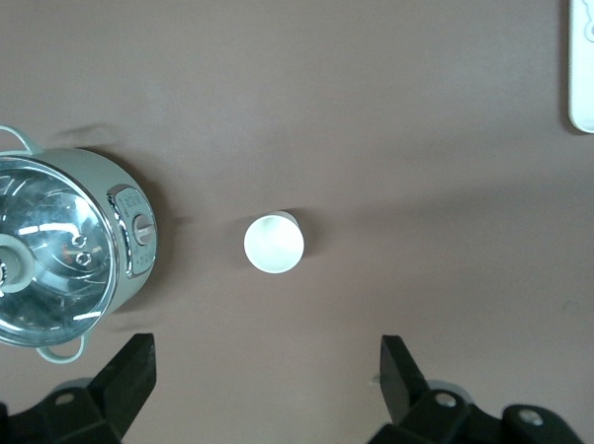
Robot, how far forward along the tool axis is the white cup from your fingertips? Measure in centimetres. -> 34.0
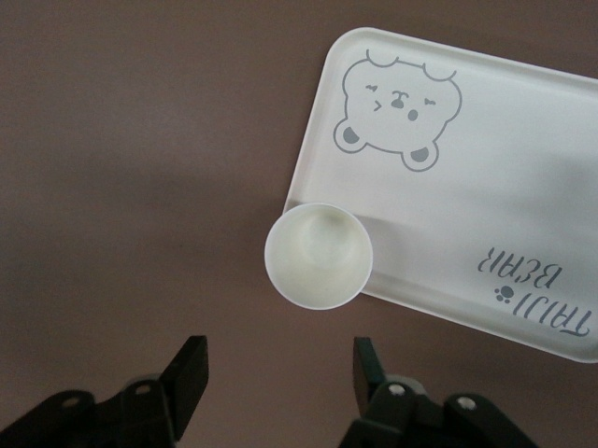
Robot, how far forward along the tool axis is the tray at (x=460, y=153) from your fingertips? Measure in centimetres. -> 15.7
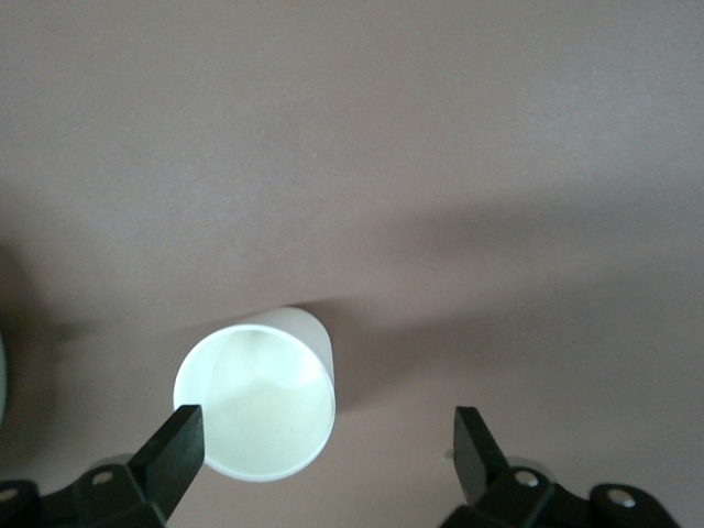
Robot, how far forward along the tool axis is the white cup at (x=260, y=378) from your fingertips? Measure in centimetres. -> 10.7
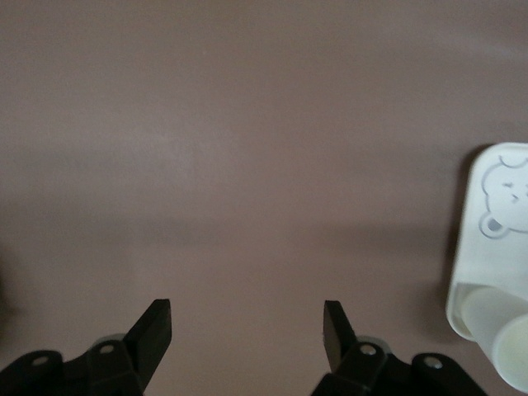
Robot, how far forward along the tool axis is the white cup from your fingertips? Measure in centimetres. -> 13.5
